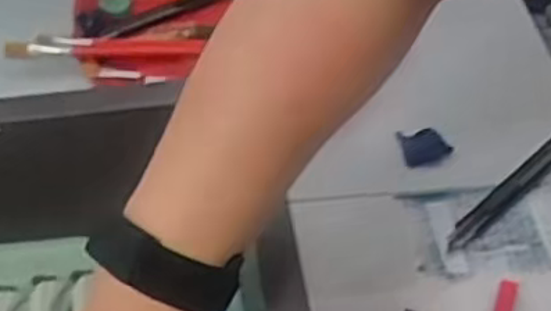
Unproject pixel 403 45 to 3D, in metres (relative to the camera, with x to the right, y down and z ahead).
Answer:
(0.053, -0.046, 0.356)

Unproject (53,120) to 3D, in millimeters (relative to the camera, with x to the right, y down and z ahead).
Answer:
(-126, -20, 476)

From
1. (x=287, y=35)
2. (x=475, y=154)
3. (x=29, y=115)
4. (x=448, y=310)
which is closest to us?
(x=287, y=35)

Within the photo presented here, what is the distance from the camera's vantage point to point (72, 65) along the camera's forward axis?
657 mm

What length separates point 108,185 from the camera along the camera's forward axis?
521 mm

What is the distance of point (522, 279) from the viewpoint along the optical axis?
0.559 meters

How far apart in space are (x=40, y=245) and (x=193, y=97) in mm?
247

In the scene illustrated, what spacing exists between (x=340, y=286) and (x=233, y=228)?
21.7 cm

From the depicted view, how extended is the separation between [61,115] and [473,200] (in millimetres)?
288

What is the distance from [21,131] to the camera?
0.476m

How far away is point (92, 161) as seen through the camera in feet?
1.652

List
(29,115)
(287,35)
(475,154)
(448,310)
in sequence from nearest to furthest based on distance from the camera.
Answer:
(287,35)
(29,115)
(448,310)
(475,154)

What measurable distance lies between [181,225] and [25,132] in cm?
18.0

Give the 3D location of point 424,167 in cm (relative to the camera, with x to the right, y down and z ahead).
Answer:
(10.5, 0.8, 61.5)

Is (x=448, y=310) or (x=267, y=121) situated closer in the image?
(x=267, y=121)

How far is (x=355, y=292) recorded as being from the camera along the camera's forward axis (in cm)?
54.7

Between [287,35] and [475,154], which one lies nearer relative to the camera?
[287,35]

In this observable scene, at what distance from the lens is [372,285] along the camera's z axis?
54.9 cm

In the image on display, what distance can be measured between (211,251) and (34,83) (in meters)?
0.360

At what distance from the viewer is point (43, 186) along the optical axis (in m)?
0.512

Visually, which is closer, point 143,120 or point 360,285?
point 143,120

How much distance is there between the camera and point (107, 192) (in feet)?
1.719

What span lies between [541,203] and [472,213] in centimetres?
5.2
